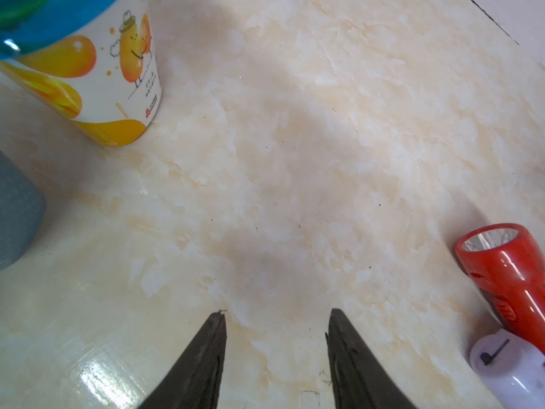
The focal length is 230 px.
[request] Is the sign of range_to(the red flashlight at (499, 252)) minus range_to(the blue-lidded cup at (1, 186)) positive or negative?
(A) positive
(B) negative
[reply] (A)
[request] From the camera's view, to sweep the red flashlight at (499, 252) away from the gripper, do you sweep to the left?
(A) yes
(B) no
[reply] (B)
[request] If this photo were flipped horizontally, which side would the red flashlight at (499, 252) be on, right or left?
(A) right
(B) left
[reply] (B)
